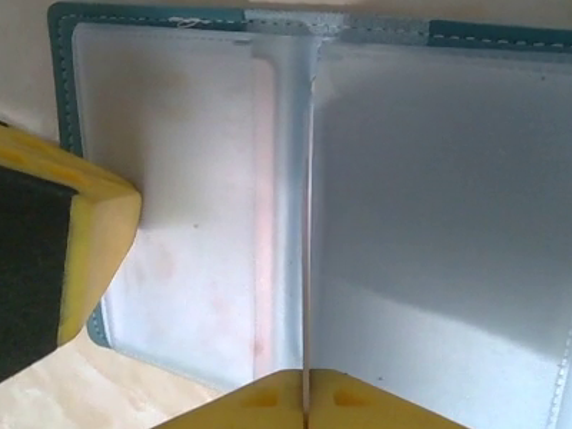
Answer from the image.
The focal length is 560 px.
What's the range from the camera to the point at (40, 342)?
4.7 inches
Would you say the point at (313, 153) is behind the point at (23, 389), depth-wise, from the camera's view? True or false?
False
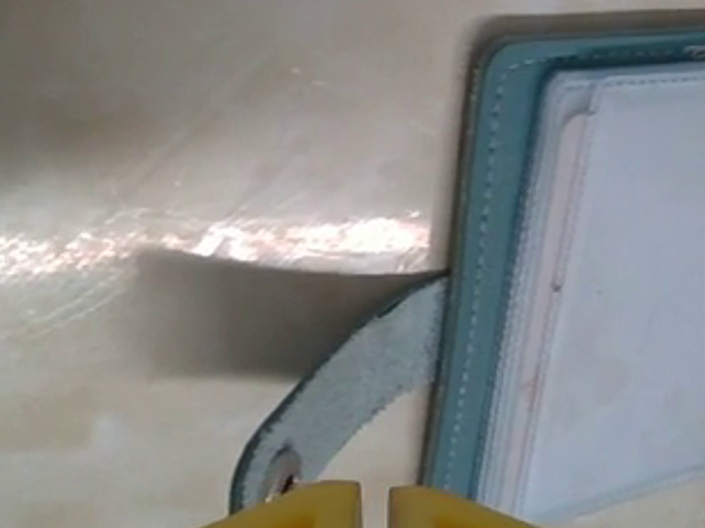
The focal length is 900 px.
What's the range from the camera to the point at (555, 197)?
5.8 inches
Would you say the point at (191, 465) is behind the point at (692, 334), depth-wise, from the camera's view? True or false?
False
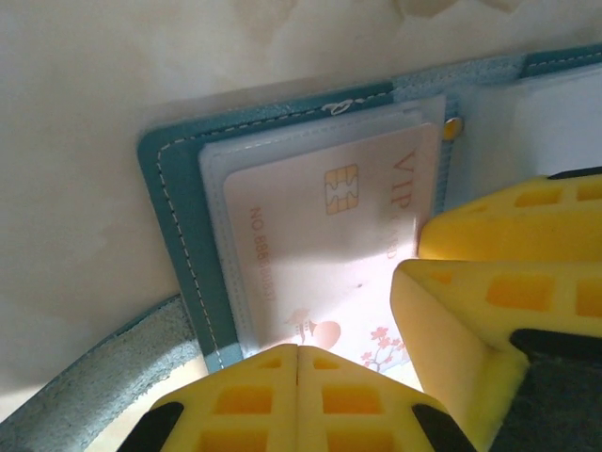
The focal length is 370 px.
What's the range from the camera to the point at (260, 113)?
3.1 inches
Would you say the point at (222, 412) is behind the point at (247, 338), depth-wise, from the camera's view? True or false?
False
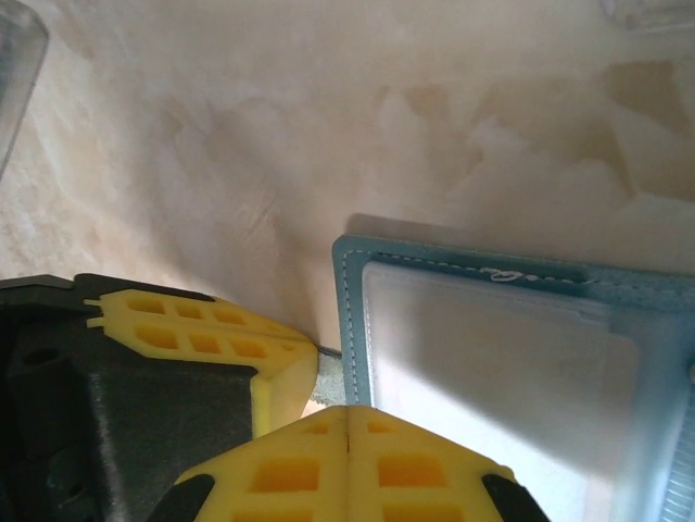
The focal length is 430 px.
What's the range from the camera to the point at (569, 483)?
3.5 inches
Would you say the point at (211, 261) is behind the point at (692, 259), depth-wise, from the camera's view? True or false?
True
